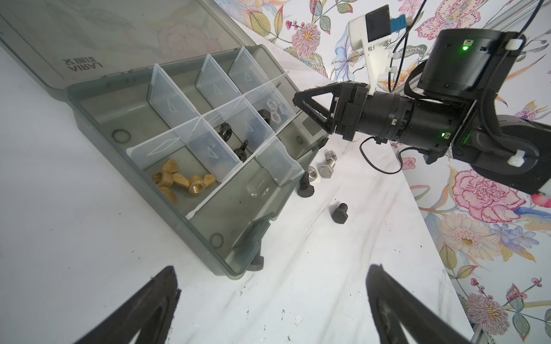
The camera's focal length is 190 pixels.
<question>How far must the jaws travel forward to reach the level of the black bolt seen at column 339, row 215? [millimetres]</question>
<answer>205 millimetres</answer>
<question>In the approach direction, what's the distance between the fingertips and the grey organizer box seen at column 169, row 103? [millimetres]</question>
<answer>155 millimetres</answer>
<question>Estimate the left/right move needed to align the gripper with the black bolt seen at column 339, row 215. [millimetres]</question>
<answer>right 120 millimetres</answer>
<question>Before approaching the grey organizer box, how far must I move horizontally and vertically to be lined up? [millimetres]</question>
<answer>left 109 millimetres; up 51 millimetres</answer>
